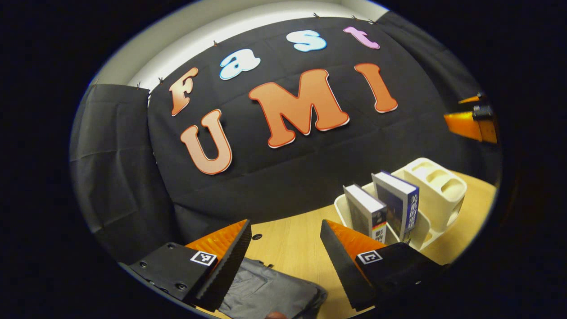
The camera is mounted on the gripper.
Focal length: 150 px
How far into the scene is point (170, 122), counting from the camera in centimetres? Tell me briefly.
Measured from the camera, point (170, 122) is 66.9 cm away.

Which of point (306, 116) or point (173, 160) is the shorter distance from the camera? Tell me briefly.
In the comparison between point (306, 116) and point (173, 160), the closer to the camera is point (306, 116).

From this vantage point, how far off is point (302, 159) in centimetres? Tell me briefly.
Point (302, 159) sits 64.4 cm from the camera.

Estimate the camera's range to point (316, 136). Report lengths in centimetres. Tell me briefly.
Looking through the camera, point (316, 136) is about 61.0 cm away.

